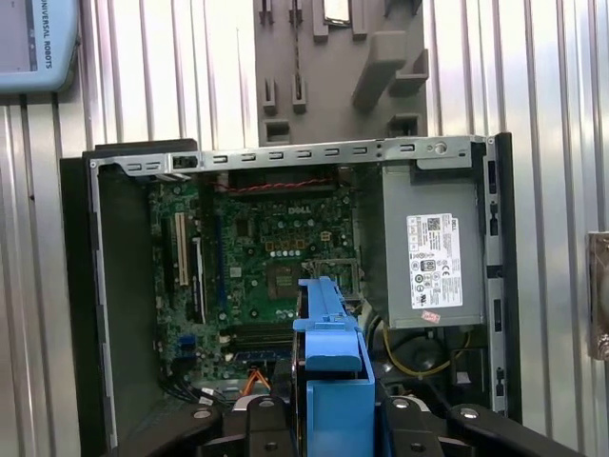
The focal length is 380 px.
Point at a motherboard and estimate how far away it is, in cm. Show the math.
Pixel: (233, 252)
Opposite edges: (155, 283), (358, 273)
Size in pixels = √((358 − 155)² + (283 − 273)²) = 203 px
Actual size ≈ 24.5 cm
Depth = focal length × actual size ÷ size in pixels = 380 × 24.5 ÷ 203 = 45.9 cm
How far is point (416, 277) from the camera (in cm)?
31.3
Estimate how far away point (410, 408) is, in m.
0.114
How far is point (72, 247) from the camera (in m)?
0.297
